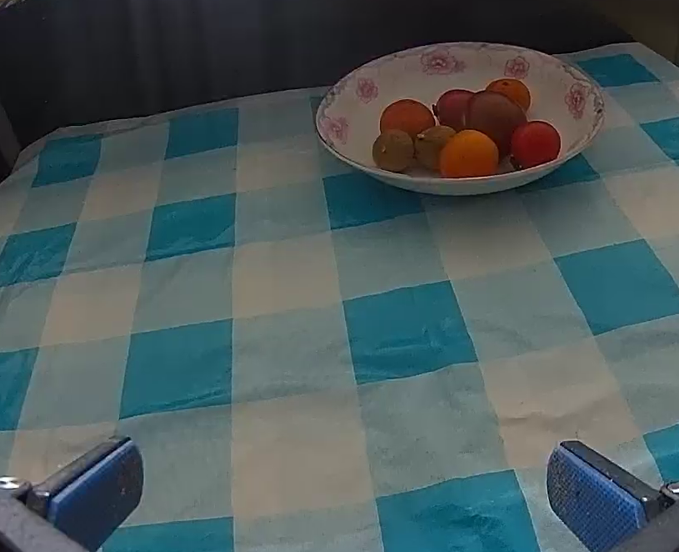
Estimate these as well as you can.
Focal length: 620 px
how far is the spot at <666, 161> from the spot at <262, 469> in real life Roughly 0.303 m.
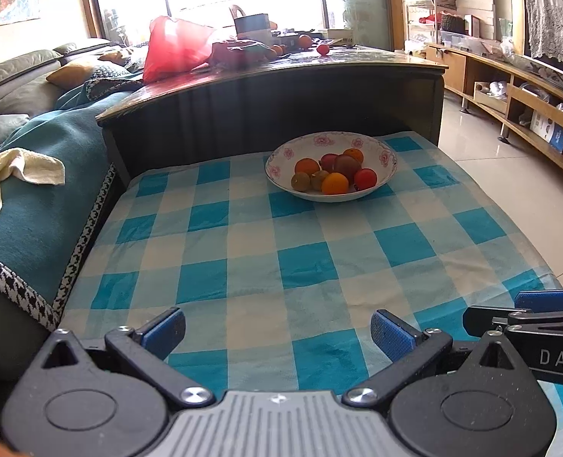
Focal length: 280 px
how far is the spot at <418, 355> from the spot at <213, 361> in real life Roughly 0.190 m.
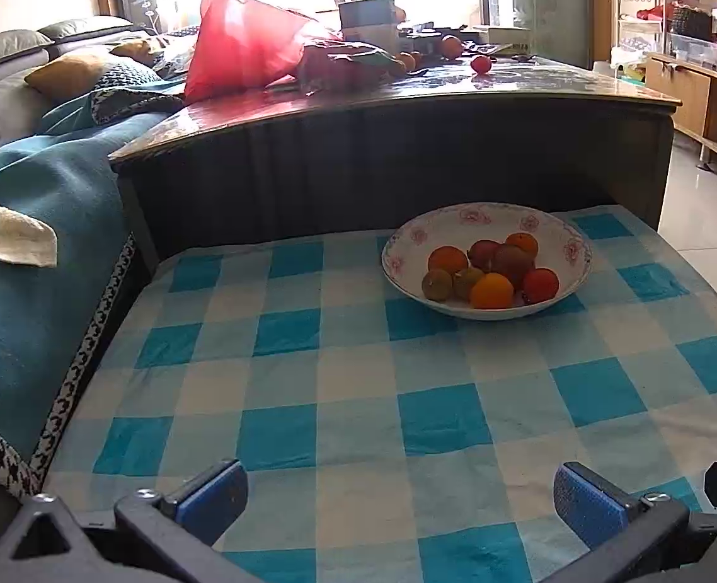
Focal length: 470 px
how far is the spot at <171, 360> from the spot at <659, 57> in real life Roughly 1.979 m.
